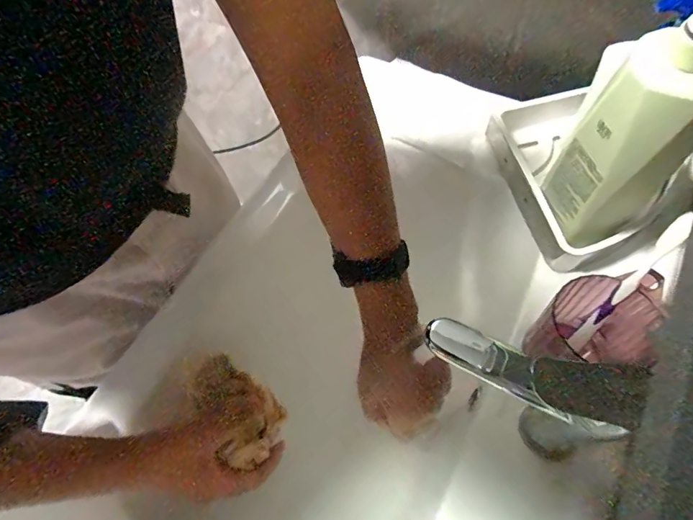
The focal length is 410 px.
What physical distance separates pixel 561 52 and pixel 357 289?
0.378m

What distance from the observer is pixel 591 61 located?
46.0 cm

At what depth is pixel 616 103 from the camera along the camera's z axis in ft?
1.071

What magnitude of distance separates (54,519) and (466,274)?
1.847ft

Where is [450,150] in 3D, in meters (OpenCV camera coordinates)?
(0.141, -0.148, 0.563)

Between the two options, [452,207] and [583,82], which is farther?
[452,207]

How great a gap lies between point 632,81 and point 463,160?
0.818 ft

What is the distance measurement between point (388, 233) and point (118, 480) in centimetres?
31.3

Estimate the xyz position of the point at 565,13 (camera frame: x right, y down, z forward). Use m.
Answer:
(0.248, -0.278, 0.468)

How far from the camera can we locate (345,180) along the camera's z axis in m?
0.370

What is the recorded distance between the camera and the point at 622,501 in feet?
1.094

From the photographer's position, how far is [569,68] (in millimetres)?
490

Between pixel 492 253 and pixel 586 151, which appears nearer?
pixel 586 151

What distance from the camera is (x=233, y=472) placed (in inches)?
15.44

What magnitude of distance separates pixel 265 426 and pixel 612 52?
526 mm

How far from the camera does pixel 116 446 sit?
356mm

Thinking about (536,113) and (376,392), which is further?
(536,113)

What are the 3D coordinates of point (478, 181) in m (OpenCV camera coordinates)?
(0.173, -0.104, 0.544)

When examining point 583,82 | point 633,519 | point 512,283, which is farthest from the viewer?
point 512,283

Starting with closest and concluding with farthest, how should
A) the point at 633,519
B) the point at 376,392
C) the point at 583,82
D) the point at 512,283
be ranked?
1. the point at 633,519
2. the point at 376,392
3. the point at 583,82
4. the point at 512,283

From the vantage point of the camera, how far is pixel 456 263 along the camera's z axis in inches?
23.40

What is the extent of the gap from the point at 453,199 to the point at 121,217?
1.351ft

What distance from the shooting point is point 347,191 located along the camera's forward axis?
373 mm
